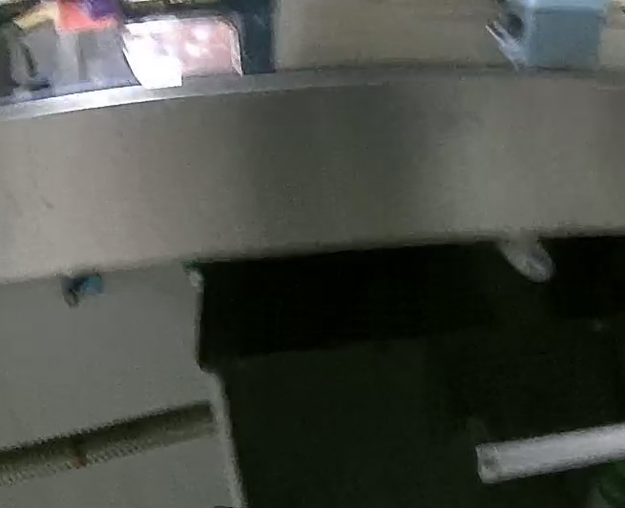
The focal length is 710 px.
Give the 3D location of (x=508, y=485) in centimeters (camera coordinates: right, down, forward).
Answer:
(13.3, 16.0, 46.0)

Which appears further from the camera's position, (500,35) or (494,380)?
(494,380)

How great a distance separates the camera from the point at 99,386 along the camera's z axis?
90.5 cm

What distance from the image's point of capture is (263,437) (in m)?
0.428

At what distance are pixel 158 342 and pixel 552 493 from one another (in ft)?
1.845

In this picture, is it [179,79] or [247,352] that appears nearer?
[179,79]

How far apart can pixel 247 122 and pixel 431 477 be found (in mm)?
288

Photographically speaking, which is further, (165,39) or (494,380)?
(494,380)

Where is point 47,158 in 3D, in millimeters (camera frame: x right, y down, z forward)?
(-104, -39, 263)

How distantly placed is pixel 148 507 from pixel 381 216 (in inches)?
35.75

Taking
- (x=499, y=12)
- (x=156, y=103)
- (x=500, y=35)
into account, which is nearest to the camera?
(x=156, y=103)

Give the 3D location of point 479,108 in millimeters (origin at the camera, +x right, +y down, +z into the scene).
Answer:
(64, -58, 271)

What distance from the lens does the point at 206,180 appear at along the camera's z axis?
27.5 centimetres

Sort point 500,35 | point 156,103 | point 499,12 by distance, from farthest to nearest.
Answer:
point 499,12 > point 500,35 > point 156,103

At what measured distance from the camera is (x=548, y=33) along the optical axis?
34.1 cm

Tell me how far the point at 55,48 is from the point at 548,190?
25.8cm

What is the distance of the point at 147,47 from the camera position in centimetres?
32.1

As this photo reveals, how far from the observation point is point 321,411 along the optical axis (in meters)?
0.421

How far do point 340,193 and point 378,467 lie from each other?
0.753 ft

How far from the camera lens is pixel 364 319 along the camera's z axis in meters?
0.424

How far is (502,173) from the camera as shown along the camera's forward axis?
0.937 feet

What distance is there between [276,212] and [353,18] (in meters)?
0.137

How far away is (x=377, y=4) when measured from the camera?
40.8 cm
